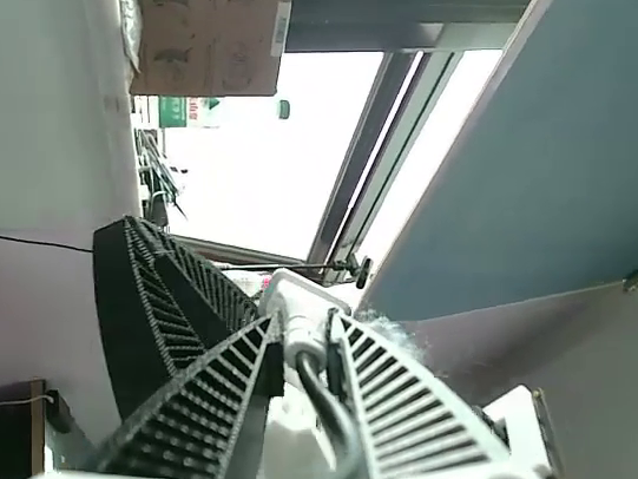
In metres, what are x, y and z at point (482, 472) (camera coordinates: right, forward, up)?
(0.023, 0.074, -0.033)

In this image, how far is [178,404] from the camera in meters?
0.094

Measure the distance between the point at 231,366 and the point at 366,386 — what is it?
0.028 m

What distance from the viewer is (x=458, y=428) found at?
8.8 centimetres

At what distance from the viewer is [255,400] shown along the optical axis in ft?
0.344

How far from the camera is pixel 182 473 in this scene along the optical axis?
0.082 meters

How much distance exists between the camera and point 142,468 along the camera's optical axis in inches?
3.22

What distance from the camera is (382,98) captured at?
3.765 feet

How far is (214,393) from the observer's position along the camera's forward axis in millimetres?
99

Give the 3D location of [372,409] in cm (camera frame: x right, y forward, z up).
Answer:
(1.0, 9.6, -3.1)

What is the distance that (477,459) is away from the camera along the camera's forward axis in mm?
82

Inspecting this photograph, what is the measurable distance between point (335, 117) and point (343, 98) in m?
0.056
